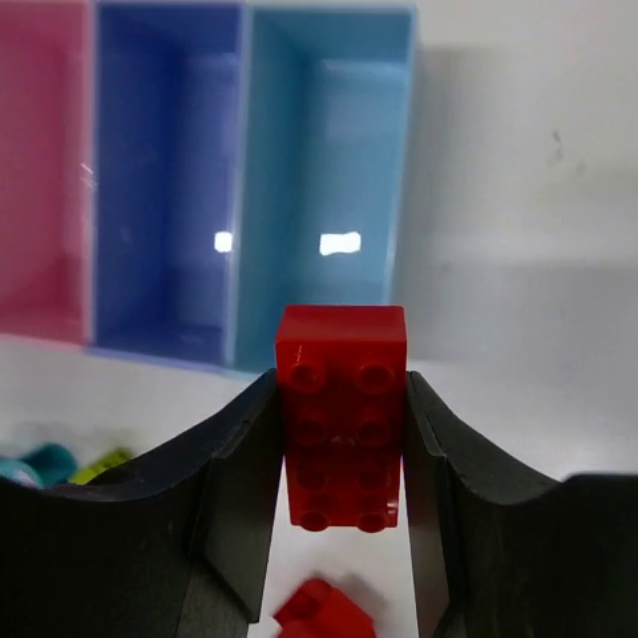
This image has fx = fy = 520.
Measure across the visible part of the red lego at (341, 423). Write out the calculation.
True span ~ 6.2 cm
Endpoints: (341, 306), (341, 525)
Span in pixels = 525 - 306 = 219 px
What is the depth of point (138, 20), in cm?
24.8
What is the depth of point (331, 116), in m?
0.29
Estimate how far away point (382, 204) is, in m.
0.29
